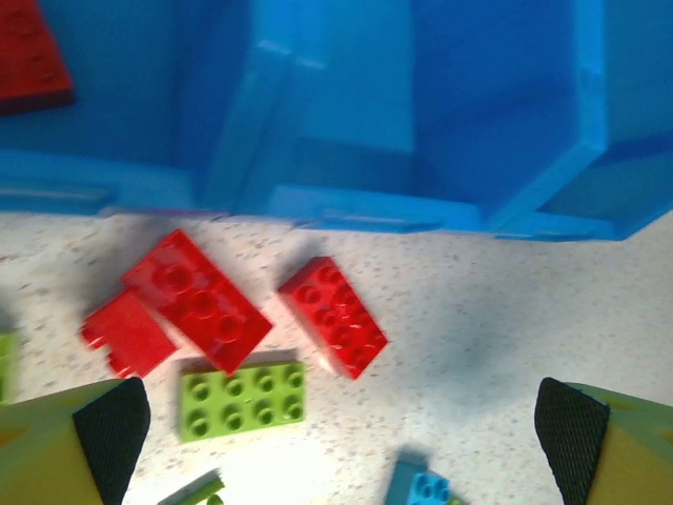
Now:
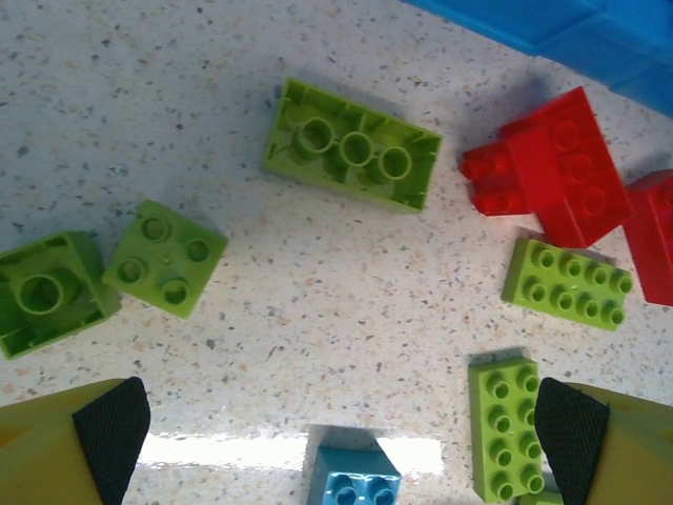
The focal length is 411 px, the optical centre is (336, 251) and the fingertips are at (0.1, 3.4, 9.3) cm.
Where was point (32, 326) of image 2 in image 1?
out of view
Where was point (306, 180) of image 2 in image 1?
out of view
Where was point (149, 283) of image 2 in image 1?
out of view
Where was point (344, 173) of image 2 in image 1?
out of view
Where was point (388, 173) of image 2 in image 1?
out of view
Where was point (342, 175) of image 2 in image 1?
out of view
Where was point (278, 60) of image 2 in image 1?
out of view
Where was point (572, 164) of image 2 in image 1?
[193, 303]
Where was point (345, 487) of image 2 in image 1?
out of view
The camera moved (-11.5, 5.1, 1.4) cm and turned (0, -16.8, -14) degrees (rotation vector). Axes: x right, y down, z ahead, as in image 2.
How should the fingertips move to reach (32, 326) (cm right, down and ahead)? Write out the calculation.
In image 1: out of view, so can't triangulate
Depth by eye ≈ 13.6 cm
Right of the camera = (x - centre x) * depth / focal length = (32 - 336) * 13.6 / 411 = -10.1 cm
Down from the camera = (y - centre y) * depth / focal length = (326 - 251) * 13.6 / 411 = 2.5 cm
Offset = (right, down, depth) - fingertips = (-10.1, 2.5, 13.6) - (0.1, 3.4, 9.3) = (-10.2, -0.9, 4.3) cm
Between the fingers? no
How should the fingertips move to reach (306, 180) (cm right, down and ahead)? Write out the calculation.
In image 1: out of view, so can't triangulate
Depth by eye ≈ 15.8 cm
Right of the camera = (x - centre x) * depth / focal length = (306 - 336) * 15.8 / 411 = -1.2 cm
Down from the camera = (y - centre y) * depth / focal length = (180 - 251) * 15.8 / 411 = -2.7 cm
Offset = (right, down, depth) - fingertips = (-1.2, -2.7, 15.8) - (0.1, 3.4, 9.3) = (-1.3, -6.1, 6.5) cm
Between the fingers? no
